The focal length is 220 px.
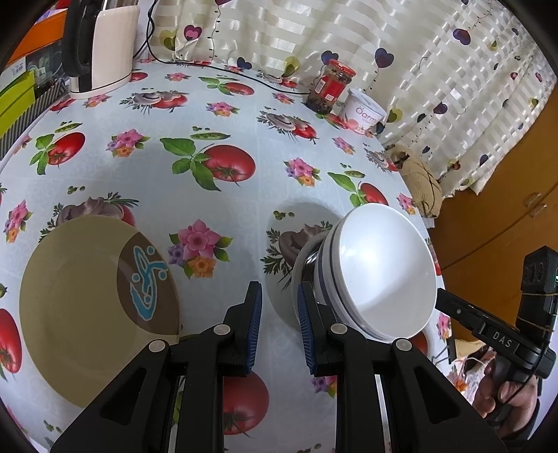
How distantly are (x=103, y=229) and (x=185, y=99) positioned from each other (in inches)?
10.95

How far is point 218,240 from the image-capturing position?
19.5 centimetres

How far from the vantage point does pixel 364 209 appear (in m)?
0.158

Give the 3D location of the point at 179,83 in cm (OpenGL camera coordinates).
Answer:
(-19.1, 29.5, -31.2)

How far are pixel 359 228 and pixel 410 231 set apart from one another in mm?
56

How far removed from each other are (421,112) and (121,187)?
0.779 m

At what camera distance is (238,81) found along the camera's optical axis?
39.3 centimetres

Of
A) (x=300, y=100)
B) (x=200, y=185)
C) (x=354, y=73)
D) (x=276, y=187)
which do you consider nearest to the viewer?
(x=200, y=185)

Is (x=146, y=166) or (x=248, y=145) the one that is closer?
(x=146, y=166)

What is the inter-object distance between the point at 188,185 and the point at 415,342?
34.9cm

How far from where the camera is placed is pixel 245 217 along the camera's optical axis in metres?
0.219

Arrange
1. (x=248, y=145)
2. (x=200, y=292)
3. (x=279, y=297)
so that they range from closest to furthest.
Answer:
1. (x=200, y=292)
2. (x=279, y=297)
3. (x=248, y=145)

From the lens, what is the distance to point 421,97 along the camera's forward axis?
0.460m

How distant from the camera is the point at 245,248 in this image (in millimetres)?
203

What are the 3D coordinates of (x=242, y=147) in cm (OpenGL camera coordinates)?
(-4.8, 11.8, -27.2)

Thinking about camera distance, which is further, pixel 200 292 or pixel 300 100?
pixel 300 100

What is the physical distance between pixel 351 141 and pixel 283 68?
283 millimetres

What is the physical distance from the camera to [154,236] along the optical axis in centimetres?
17.2

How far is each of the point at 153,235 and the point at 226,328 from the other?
136mm

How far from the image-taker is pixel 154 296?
0.124 m

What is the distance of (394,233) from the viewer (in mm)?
171

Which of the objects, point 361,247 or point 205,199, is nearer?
point 361,247

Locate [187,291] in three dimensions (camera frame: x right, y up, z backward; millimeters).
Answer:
(-74, -47, -162)
